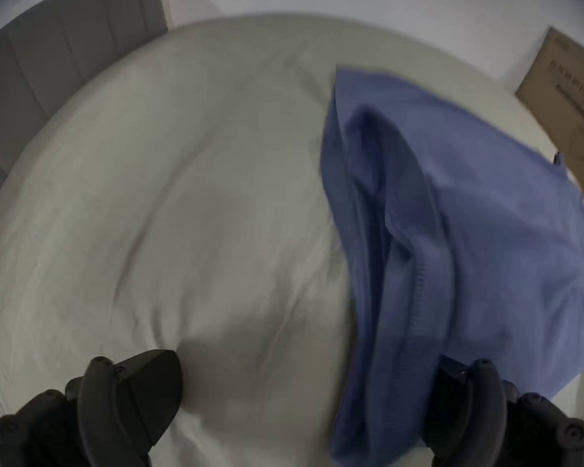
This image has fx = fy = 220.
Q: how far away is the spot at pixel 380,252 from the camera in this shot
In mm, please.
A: 104 millimetres.
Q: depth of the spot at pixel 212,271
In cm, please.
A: 10.8 centimetres.
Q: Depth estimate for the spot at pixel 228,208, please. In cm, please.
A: 12.5 centimetres.
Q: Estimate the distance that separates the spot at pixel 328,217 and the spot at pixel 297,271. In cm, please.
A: 3.6 centimetres.
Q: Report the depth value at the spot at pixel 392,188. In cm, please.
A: 11.1 centimetres.
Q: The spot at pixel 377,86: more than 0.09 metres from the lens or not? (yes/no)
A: Yes.
